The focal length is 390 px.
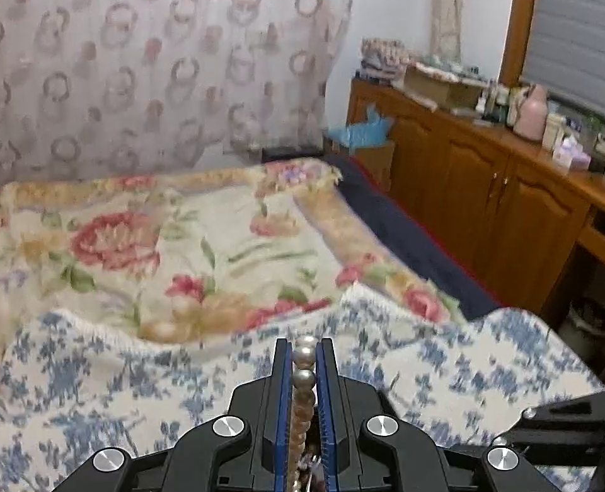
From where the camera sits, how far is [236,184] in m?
1.27

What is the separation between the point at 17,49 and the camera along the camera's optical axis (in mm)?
1258

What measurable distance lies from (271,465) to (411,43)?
2.47 metres

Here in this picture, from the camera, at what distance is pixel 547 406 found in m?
0.17

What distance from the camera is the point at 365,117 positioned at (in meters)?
2.08

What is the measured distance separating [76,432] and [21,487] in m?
0.07

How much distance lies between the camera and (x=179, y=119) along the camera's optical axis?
6.029ft

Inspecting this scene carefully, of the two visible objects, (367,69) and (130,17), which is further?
(367,69)

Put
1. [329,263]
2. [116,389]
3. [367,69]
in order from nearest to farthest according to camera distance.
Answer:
[116,389] < [329,263] < [367,69]

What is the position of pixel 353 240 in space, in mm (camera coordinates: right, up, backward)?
(141, 17, -1062)

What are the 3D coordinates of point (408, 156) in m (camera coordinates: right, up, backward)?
(0.519, 0.441, -1.819)

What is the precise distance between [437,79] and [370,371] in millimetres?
1601

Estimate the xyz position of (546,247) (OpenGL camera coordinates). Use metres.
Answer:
(0.891, -0.002, -1.216)

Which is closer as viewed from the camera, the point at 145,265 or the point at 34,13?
the point at 145,265

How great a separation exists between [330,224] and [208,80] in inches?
45.84

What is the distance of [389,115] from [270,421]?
200.2cm

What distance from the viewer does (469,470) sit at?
6.6cm

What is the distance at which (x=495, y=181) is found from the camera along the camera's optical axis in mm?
1387

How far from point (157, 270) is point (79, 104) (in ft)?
4.10

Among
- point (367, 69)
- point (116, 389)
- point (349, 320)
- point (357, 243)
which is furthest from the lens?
point (367, 69)

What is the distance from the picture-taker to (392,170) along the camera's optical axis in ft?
6.38

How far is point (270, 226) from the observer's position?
1084 millimetres

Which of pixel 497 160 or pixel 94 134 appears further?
pixel 94 134
